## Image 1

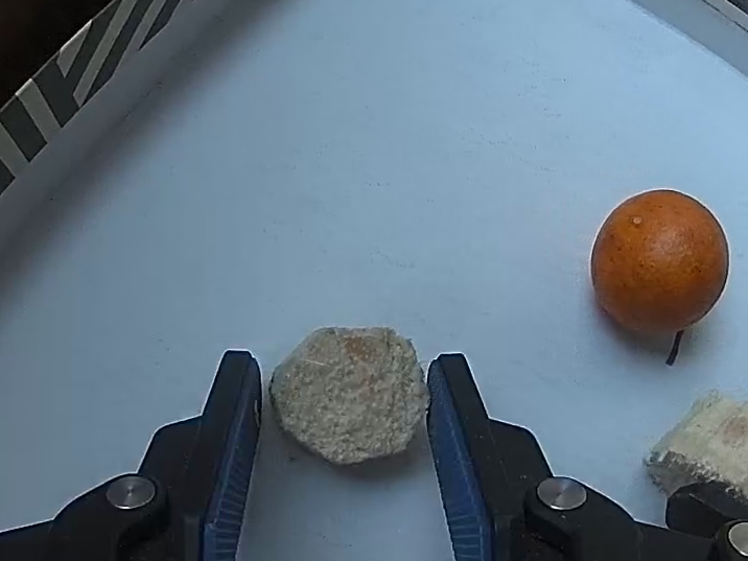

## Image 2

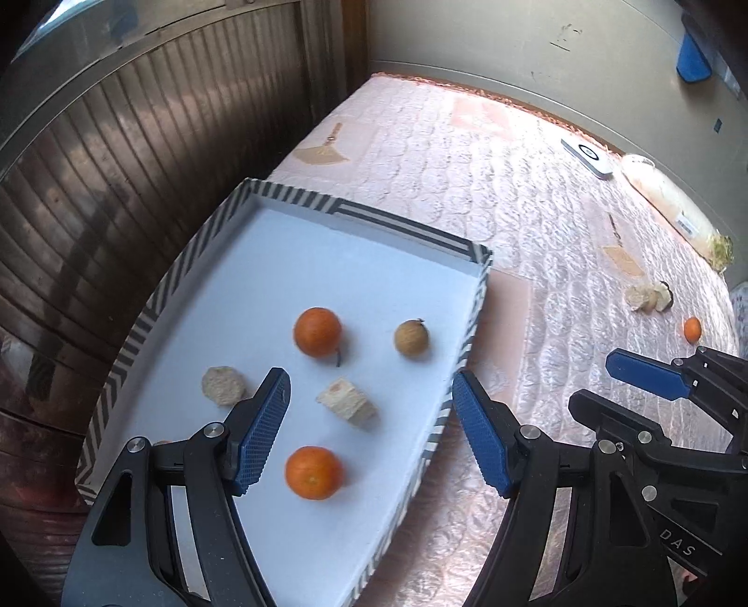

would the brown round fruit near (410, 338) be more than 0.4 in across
Yes
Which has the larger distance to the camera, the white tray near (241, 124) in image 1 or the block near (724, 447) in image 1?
The white tray, by depth.
